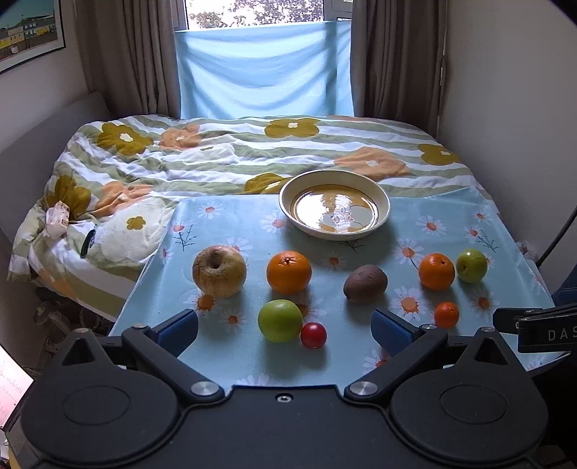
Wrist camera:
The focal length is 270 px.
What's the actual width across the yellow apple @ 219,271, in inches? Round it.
Probably around 3 in.
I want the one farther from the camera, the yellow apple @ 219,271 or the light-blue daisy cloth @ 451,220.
the light-blue daisy cloth
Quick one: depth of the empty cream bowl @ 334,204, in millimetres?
I'd say 493 mm.
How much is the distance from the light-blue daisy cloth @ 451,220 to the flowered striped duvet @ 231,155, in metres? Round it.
0.89 m or so.
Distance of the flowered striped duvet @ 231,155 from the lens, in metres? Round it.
Depth: 1.07 m.
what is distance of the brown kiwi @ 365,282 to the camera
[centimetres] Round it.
It's about 33 cm away.
